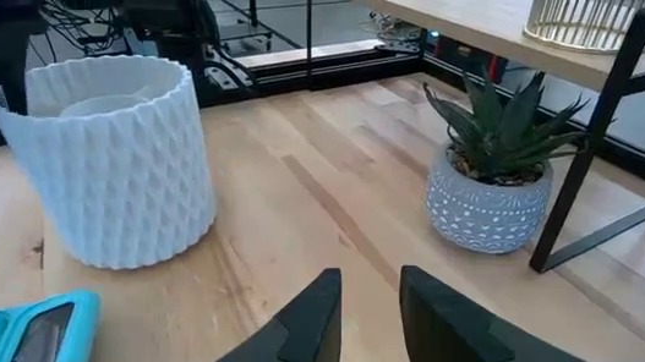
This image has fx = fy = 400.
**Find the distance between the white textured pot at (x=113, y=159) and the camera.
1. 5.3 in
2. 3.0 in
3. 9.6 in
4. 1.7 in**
3

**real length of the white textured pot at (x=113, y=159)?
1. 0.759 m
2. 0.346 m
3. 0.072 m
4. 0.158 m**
4

